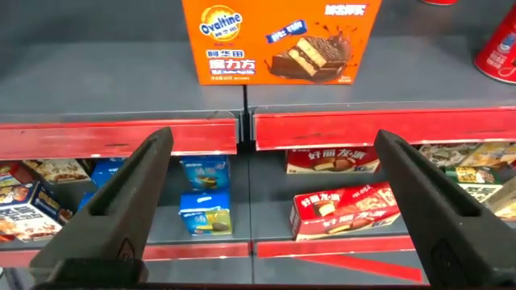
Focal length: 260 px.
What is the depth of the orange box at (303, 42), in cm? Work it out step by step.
Real size ≈ 17.6 cm
Endpoints: (191, 42), (366, 42)
Size in pixels = 366 - 191 = 175 px
Depth = focal length * real size / size in pixels = 260 * 17.6 / 175 = 26.1 cm
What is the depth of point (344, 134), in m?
0.292
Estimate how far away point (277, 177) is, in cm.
68.8
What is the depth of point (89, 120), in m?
0.281
